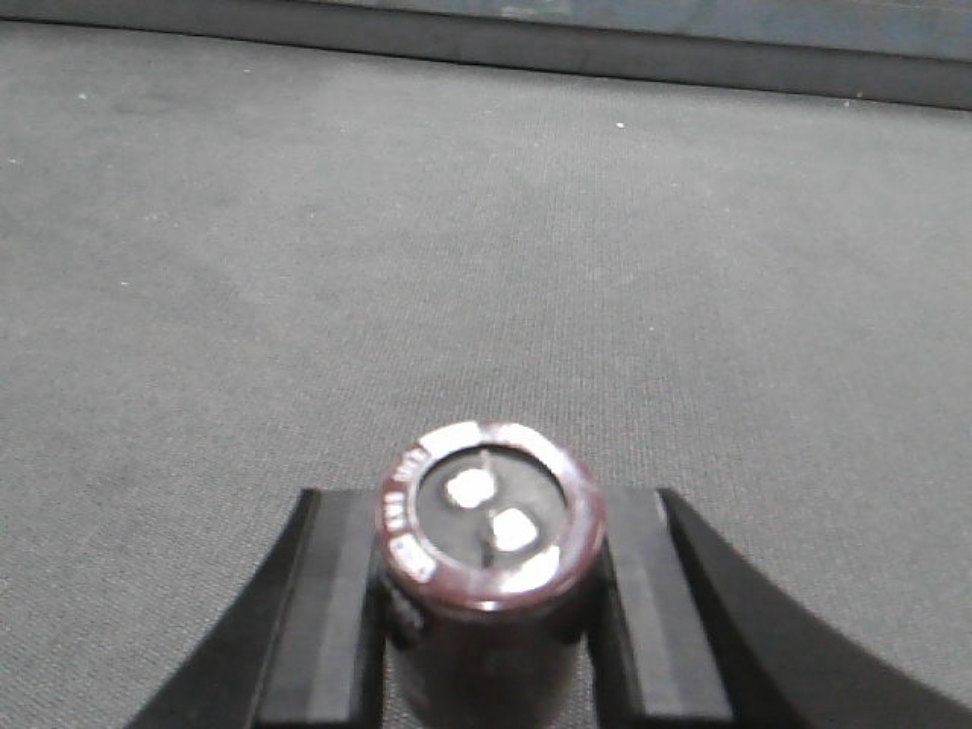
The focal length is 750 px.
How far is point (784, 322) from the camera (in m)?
0.404
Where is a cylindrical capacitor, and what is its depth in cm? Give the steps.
Location: (491, 517)
Opposite edges: (385, 575), (593, 575)
Apparent size = 593 − 385 = 208 px
Actual size ≈ 2.5 cm
Depth = focal length × actual size / apparent size = 750 × 2.5 / 208 = 9.0 cm
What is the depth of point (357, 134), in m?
0.551
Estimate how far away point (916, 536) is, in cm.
29.3
